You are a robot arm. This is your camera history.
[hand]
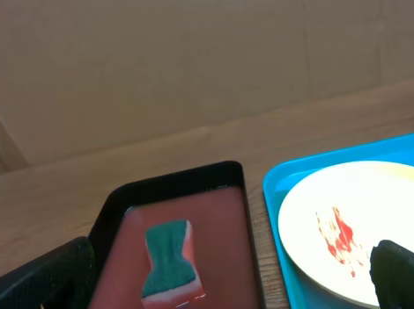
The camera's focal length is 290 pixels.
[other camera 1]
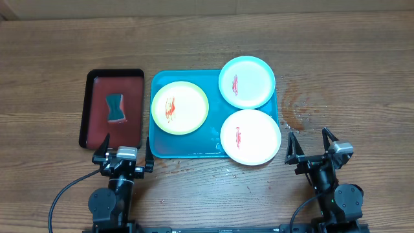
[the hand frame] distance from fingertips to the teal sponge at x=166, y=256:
8.6 inches.
